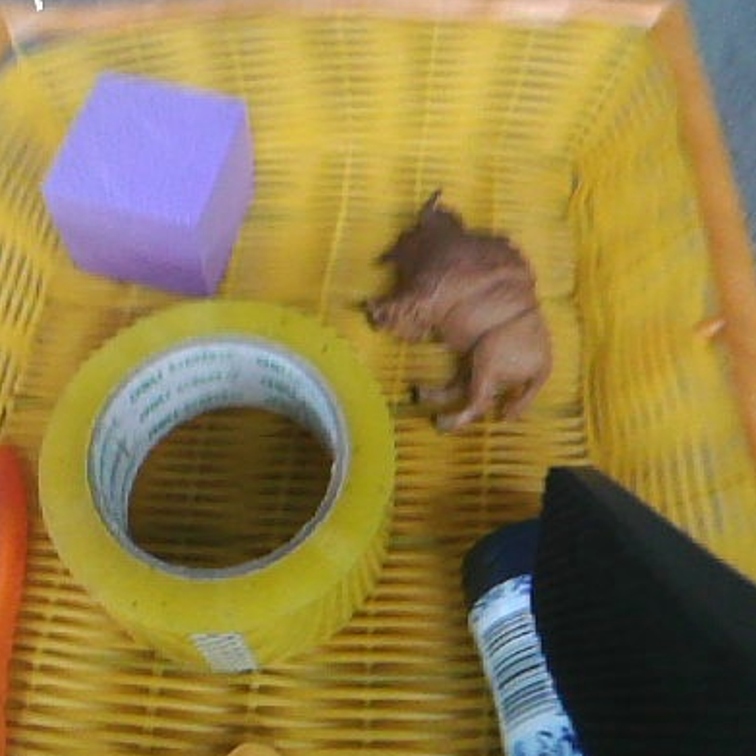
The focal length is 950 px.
the tape breadth (metres) = 0.109
